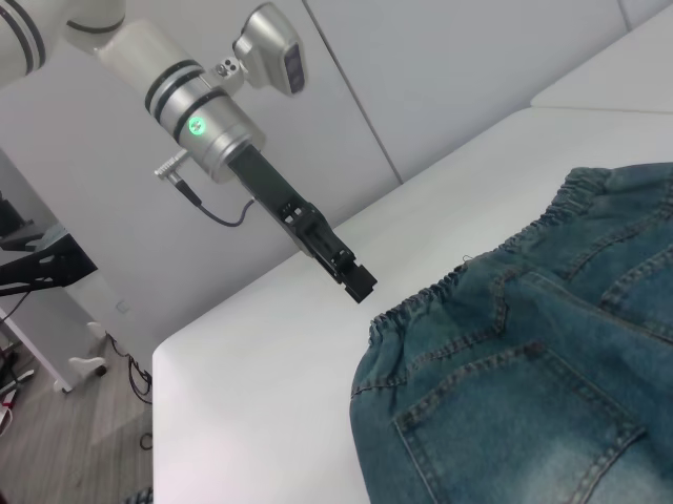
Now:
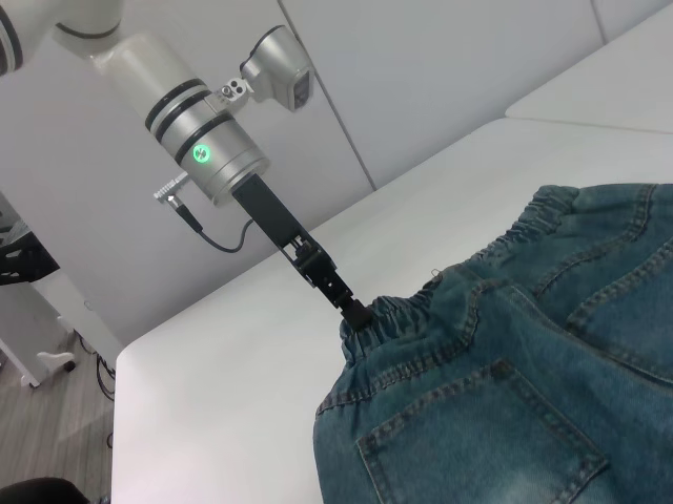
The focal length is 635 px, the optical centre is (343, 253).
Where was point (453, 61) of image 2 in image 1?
[478, 53]
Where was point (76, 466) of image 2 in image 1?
[109, 468]
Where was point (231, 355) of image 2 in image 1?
[266, 344]
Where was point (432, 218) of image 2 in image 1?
[461, 207]
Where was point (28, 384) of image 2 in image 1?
[61, 389]
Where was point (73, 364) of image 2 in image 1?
[104, 369]
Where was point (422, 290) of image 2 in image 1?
[452, 272]
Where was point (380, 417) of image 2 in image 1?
[416, 396]
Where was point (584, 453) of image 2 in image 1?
[620, 422]
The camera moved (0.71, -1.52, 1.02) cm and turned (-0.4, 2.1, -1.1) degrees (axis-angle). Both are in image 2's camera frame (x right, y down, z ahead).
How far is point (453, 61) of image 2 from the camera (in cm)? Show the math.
In image 1: (478, 53)
Lens distortion: small
Without the rotation = (478, 53) rotated by (0.4, -2.1, 1.1) degrees = (458, 52)
Shift in y = 52 - 61 = -9 px, too small to triangulate
Depth ≈ 82.8 cm
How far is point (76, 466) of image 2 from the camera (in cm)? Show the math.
In image 1: (109, 468)
Lens distortion: small
Without the rotation = (109, 468) rotated by (0.4, -2.1, 1.1) degrees = (79, 461)
Shift in y = 461 - 466 = -5 px, too small to triangulate
Depth ≈ 229.0 cm
